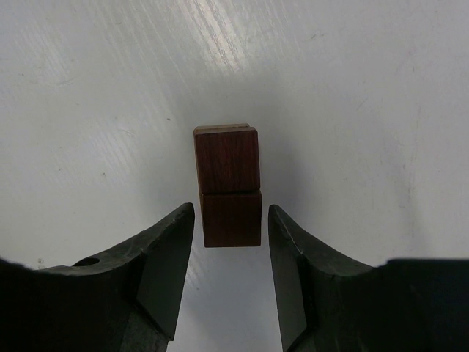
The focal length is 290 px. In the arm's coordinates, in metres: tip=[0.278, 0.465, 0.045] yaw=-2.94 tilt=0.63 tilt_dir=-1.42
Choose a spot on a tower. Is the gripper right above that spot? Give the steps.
Tower: at (228, 187)
Where the gripper would land: (229, 210)
Offset right in the picture ≈ 0.000 m
Offset up in the picture ≈ 0.013 m
Picture right, in the arm's axes = (cos(yaw), sin(yaw)) = (cos(-2.94), sin(-2.94)) = (-0.980, -0.200)
Picture up, in the arm's axes = (-sin(yaw), cos(yaw)) = (0.200, -0.980)
Move = offset right · picture right + offset up · picture up = 0.000 · (-0.980, -0.200) + 0.013 · (0.200, -0.980) = (0.003, -0.013) m
Target = tip + move = (0.278, 0.465) + (0.003, -0.013) = (0.281, 0.452) m
Distance to move = √(0.003² + (-0.013)²) = 0.013 m
Lined up (within 0.02 m)? 0.013 < 0.02, so yes
